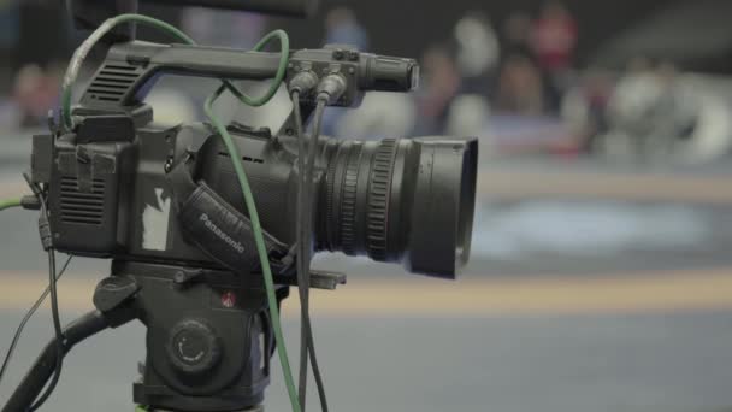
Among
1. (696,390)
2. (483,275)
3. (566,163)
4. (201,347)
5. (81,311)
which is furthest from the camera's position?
(566,163)

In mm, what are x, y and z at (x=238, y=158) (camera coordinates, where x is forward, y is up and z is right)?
(2220, 61, -164)

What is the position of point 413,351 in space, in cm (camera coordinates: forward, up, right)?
(498, -42, 14)

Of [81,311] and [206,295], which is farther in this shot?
[81,311]

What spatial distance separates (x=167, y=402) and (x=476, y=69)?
47.0ft

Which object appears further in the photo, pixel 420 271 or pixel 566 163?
pixel 566 163

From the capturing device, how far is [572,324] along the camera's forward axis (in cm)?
554

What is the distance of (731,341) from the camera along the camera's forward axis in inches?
210

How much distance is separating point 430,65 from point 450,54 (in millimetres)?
482

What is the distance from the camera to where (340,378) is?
456cm

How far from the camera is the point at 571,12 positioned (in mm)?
17870

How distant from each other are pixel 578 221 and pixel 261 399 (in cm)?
659

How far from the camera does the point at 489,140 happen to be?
15671 mm

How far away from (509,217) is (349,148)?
666cm

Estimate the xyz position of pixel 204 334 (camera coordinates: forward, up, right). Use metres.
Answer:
(2.26, -0.17, -0.21)

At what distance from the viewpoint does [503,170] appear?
42.0 ft

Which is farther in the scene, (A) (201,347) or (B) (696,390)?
(B) (696,390)

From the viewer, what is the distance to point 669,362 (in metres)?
4.98

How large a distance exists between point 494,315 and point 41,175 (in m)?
3.51

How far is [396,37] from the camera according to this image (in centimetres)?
1762

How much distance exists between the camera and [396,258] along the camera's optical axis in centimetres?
229

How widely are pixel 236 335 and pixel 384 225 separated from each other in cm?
25

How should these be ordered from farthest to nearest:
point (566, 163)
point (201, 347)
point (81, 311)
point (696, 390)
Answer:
point (566, 163), point (81, 311), point (696, 390), point (201, 347)
